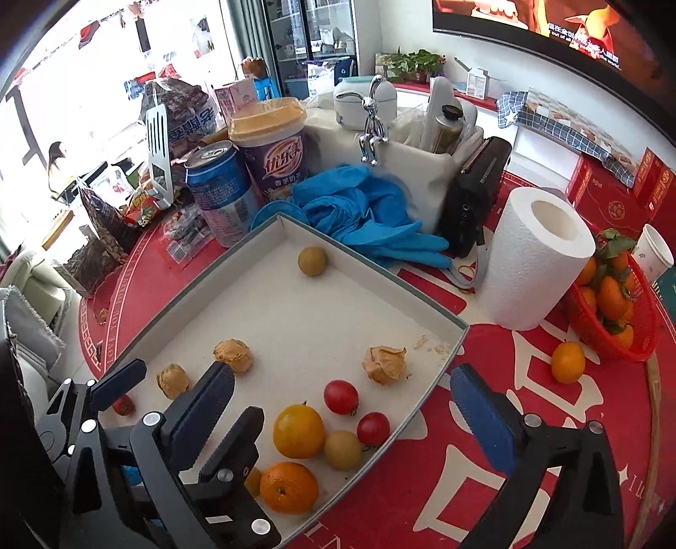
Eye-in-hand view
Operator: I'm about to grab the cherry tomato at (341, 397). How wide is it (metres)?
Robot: 0.023 m
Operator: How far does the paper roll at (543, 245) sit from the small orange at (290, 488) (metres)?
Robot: 0.212 m
